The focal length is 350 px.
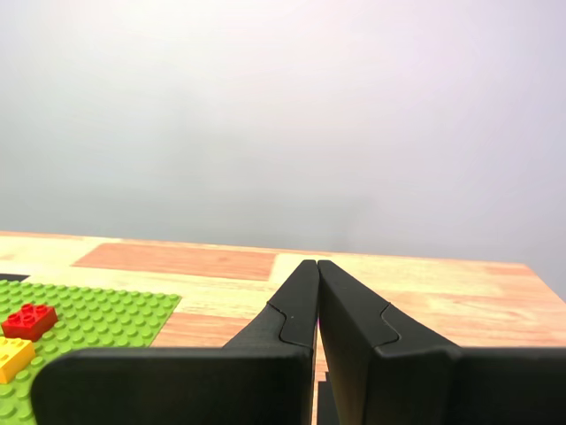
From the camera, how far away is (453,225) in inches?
39.98

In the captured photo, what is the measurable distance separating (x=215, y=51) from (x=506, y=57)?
733mm

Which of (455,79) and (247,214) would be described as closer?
(455,79)

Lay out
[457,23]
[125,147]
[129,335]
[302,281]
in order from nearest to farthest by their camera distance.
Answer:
[302,281], [129,335], [457,23], [125,147]

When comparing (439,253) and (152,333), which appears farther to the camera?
(439,253)

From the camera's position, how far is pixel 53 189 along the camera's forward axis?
111.6cm

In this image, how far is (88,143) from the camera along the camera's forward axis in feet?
3.437

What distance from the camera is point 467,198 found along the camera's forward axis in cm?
98.2

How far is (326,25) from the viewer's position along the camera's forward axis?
0.871 m

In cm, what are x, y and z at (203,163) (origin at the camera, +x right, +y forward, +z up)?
(-25.2, 103.5, 14.5)

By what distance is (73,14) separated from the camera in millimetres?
926

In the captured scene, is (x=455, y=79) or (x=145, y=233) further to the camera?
(x=145, y=233)

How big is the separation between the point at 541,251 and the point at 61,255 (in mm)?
1181

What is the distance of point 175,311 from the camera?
40.0 cm

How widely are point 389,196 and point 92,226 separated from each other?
3.140 feet

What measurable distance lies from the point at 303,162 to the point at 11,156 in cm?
91.9

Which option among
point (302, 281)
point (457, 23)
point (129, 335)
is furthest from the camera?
point (457, 23)

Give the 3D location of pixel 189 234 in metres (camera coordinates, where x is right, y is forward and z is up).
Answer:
(-0.320, 1.125, -0.070)

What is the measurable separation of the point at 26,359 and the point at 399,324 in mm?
379

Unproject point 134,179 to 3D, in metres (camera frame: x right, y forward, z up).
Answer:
(-0.476, 1.075, 0.102)

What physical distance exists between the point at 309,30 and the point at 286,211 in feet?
1.629

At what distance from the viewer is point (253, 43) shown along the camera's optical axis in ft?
2.971

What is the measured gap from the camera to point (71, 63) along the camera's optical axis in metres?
0.970
